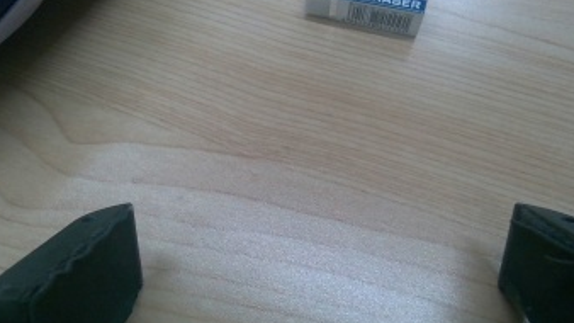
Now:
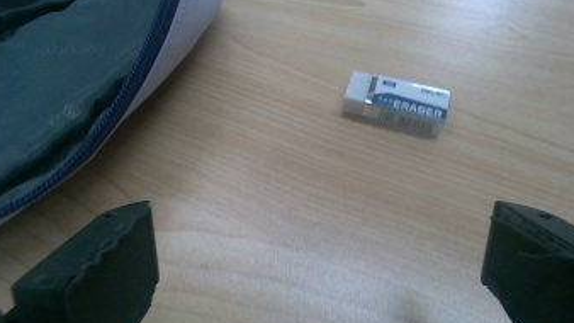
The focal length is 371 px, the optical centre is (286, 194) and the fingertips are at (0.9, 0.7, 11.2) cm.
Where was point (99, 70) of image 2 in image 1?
out of view
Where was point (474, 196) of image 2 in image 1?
[459, 96]
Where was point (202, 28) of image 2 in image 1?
out of view
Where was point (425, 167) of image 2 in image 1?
[401, 68]
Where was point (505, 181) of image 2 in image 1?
[494, 80]
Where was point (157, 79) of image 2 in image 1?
out of view
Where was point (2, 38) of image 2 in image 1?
out of view
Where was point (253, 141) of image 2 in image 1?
[201, 46]
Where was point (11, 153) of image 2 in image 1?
out of view
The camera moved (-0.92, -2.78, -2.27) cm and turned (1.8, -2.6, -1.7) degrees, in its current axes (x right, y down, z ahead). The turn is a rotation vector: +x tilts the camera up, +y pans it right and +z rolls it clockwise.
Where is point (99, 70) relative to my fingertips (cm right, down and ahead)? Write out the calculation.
Same point in image 1: out of view, so can't triangulate
Depth by eye ~ 16.6 cm
Right of the camera = (x - centre x) * depth / focal length = (99 - 286) * 16.6 / 371 = -8.4 cm
Down from the camera = (y - centre y) * depth / focal length = (70 - 194) * 16.6 / 371 = -5.5 cm
From the fingertips = (right, down, depth) - fingertips = (-8.4, -5.5, 16.6) - (0.9, 0.7, 11.2) = (-9.3, -6.2, 5.4) cm
Is that point where the fingertips would close? no
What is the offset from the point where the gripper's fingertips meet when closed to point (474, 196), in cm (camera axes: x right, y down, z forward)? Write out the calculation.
Same point in image 1: (459, 96)
Lens distortion: small
With the camera's turn undone = (459, 96) rotated by (-1.8, 2.6, 1.7) degrees = (481, 112)
Disparity in y = 112 - 196 = -84 px
Pixels from centre = 112 - 194 = -82 px
Depth = (focal length * move down - pixels from centre * move ahead) / disparity = (371 * (-2.78) - (-82) * (-2.27)) / (-84) = (-1031.38 - 186.14) / (-84) = -1217.52 / (-84) = 14.5 cm
Right of the camera = (x - centre x) * depth / focal length = (474 - 286) * 14.5 / 371 = 7.3 cm
Down from the camera = (y - centre y) * depth / focal length = (196 - 194) * 14.5 / 371 = 0.1 cm
From the fingertips = (right, down, depth) - fingertips = (7.3, 0.1, 14.5) - (0.9, 0.7, 11.2) = (6.4, -0.6, 3.3) cm
Is that point where the fingertips would close? no
